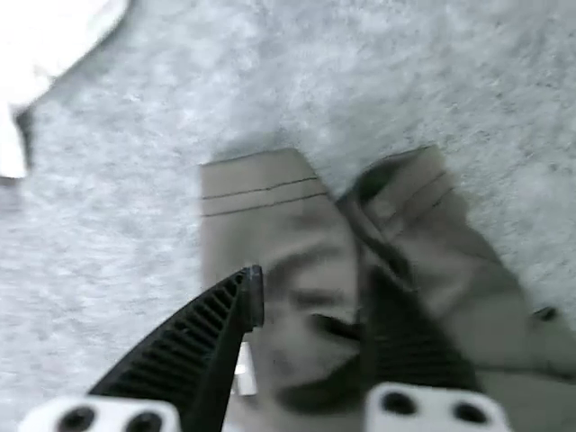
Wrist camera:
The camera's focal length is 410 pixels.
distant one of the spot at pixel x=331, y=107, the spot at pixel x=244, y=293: The spot at pixel x=331, y=107
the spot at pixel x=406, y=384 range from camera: 80mm
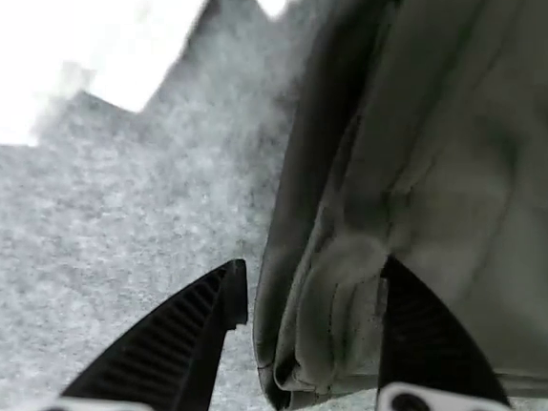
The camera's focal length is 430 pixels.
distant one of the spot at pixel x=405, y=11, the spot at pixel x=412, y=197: The spot at pixel x=412, y=197
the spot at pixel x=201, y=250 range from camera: 139mm
